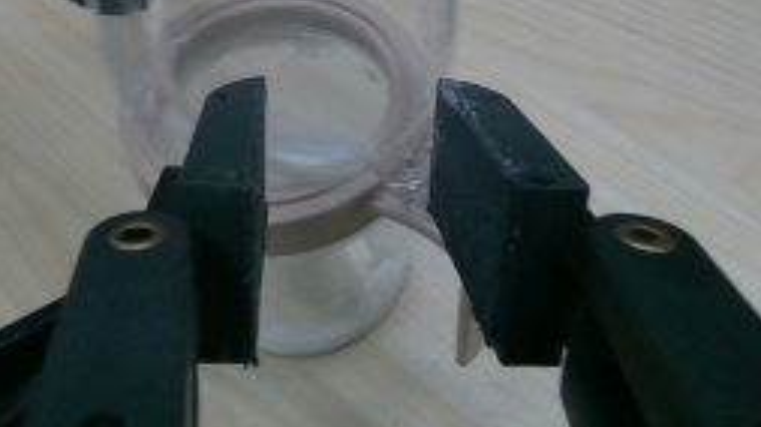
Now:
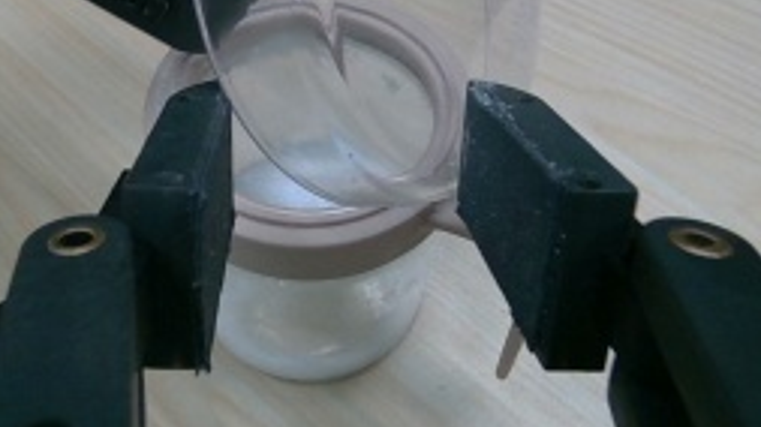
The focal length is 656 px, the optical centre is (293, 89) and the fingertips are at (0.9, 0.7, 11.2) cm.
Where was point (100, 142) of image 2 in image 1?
[109, 141]
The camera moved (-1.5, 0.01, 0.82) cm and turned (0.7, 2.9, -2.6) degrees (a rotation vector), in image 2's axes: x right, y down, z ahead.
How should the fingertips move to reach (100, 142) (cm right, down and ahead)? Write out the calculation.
In image 1: (109, 141)
Lens distortion: small
Corrected for the turn = (109, 141) rotated by (-0.7, -2.9, 2.6) degrees = (70, 141)
Parallax in x = 70 - 100 = -30 px
Pixels from centre = 70 - 293 = -223 px
Depth = (focal length · move right - pixels from centre · move ahead) / parallax = (656 · (-1.5) - (-223) · 0.82) / (-30) = (-984 - (-182.86)) / (-30) = -801.14 / (-30) = 26.7 cm
Right of the camera = (x - centre x) · depth / focal length = (100 - 293) · 26.7 / 656 = -7.9 cm
Down from the camera = (y - centre y) · depth / focal length = (142 - 89) · 26.7 / 656 = 2.2 cm
Offset = (right, down, depth) - fingertips = (-7.9, 2.2, 26.7) - (0.9, 0.7, 11.2) = (-8.8, 1.5, 15.5) cm
If I closed now, would that point be between the fingertips? no
